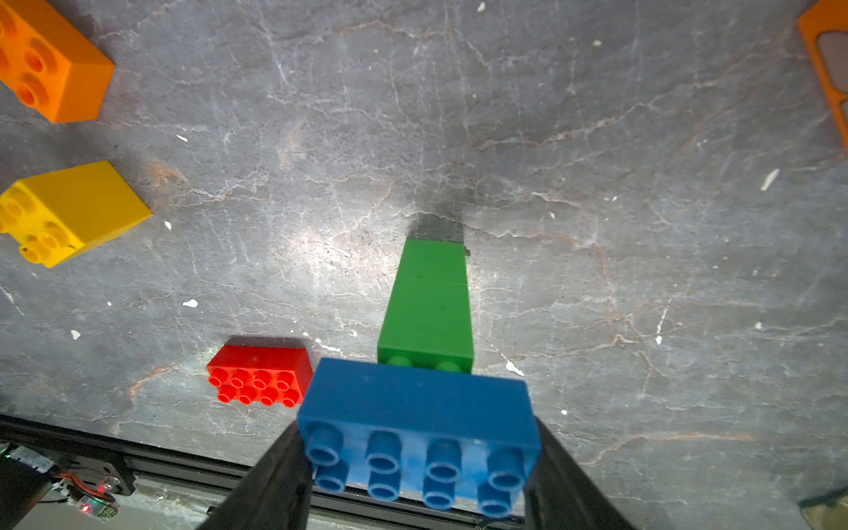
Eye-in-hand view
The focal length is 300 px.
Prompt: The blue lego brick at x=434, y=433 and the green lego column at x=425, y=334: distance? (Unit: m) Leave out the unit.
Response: 0.032

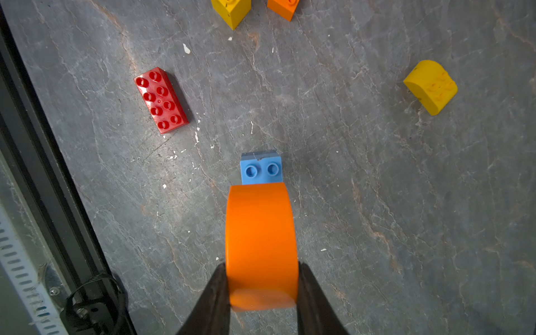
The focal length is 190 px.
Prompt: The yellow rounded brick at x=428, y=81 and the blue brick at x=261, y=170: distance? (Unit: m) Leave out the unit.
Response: 0.247

